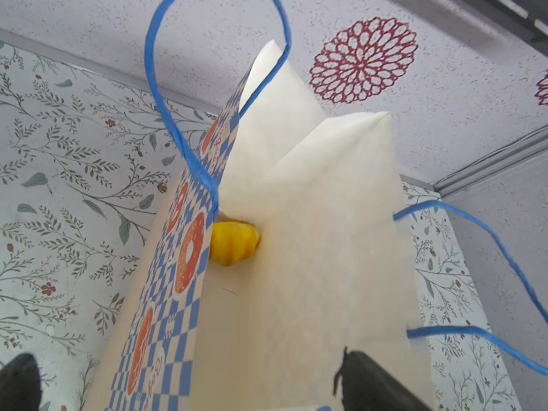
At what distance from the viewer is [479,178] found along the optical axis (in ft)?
2.949

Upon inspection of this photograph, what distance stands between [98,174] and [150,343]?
306mm

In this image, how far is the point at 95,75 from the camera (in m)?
0.461

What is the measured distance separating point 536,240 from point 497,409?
335 millimetres

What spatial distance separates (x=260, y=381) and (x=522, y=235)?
0.737 m

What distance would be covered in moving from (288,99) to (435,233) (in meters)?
0.676

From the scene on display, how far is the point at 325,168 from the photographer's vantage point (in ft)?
1.137

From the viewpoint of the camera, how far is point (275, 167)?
34.0cm

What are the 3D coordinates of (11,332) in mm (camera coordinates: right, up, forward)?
(-272, -126, 279)

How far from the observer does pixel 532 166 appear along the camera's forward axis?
840 mm

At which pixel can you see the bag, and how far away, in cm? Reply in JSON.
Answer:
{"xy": [307, 254], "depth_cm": 33.8}

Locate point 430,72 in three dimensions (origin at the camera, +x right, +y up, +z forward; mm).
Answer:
(268, 224, 641)

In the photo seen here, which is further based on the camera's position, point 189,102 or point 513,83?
point 513,83

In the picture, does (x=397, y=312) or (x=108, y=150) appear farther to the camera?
(x=108, y=150)

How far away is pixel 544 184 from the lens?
2.696 ft

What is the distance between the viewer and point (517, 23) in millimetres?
450

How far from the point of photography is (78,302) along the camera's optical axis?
0.328m

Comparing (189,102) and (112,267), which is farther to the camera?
(189,102)
